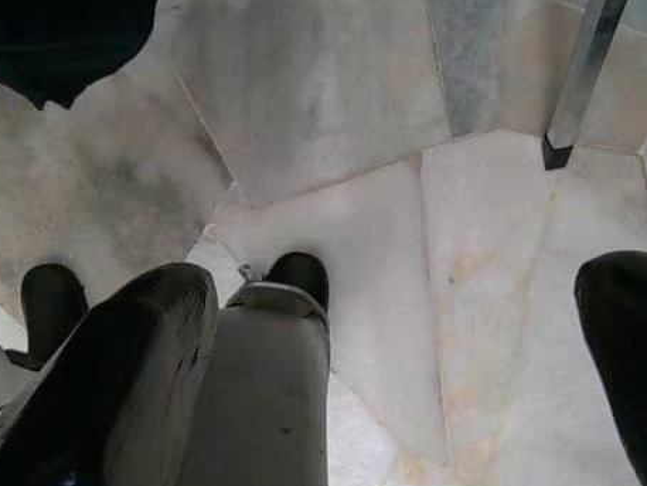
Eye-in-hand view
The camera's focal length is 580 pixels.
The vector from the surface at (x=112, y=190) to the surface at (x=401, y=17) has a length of 0.35 m.
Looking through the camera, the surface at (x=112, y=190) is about 0.61 m away.
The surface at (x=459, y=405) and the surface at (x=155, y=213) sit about 0.38 m from each other.
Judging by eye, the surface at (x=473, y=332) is 0.60 m from the camera.
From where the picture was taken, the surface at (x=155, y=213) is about 0.61 m away.
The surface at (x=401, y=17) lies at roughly 0.58 m from the camera.
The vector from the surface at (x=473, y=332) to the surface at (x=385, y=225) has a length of 0.15 m.
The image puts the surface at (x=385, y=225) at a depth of 0.60 m.
